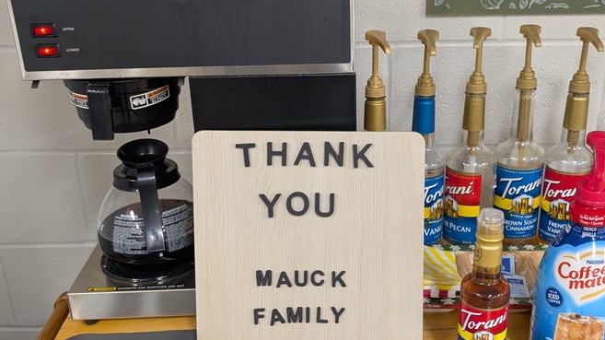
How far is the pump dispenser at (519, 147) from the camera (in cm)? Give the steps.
Endpoints: (530, 24), (512, 246)
Physical span ≈ 35.3 cm
Apparent span = √((530 - 512)² + (246 - 24)²) = 223 px
Focal length ≈ 650 px
Distance from the camera = focal length × physical span / apparent span = 650 × 35.3 / 223 = 102.9 cm
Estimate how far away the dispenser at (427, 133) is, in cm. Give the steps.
Endpoints: (424, 29), (434, 246)
Physical span ≈ 34.4 cm
Apparent span = √((434 - 424)² + (246 - 29)²) = 217 px
Distance from the camera = focal length × physical span / apparent span = 650 × 34.4 / 217 = 103.0 cm
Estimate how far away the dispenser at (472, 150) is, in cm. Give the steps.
Endpoints: (483, 26), (462, 249)
Physical span ≈ 34.6 cm
Apparent span = √((483 - 462)² + (249 - 26)²) = 224 px
Distance from the camera = focal length × physical span / apparent span = 650 × 34.6 / 224 = 100.4 cm
